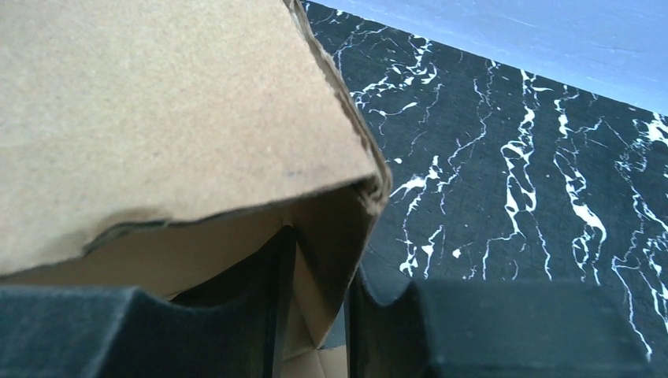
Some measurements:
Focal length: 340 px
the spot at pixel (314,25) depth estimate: 15.7 inches
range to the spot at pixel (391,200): 10.5 inches
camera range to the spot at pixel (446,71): 14.5 inches
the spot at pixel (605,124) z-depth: 13.3 inches
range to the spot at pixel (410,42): 15.5 inches
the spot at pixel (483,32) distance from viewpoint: 15.2 inches
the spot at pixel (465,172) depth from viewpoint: 11.3 inches
